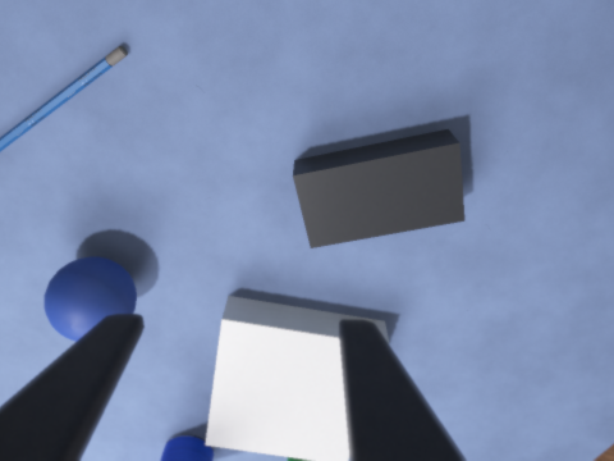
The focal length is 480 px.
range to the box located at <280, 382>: 41.7 cm
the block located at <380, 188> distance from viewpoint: 32.9 cm
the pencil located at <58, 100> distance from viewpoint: 32.7 cm
